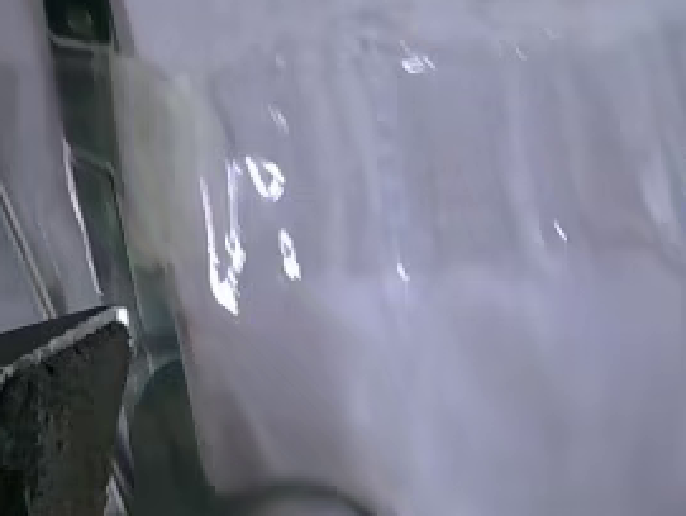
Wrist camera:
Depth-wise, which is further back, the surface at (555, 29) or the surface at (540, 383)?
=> the surface at (555, 29)
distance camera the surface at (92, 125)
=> 5.0 inches
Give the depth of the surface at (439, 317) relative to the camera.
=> 4.7 inches
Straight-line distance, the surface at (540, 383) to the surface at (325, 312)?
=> 1.1 inches
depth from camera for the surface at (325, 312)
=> 4.7 inches
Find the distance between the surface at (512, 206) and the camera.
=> 5.0 inches
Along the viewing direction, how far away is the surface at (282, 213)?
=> 4.9 inches
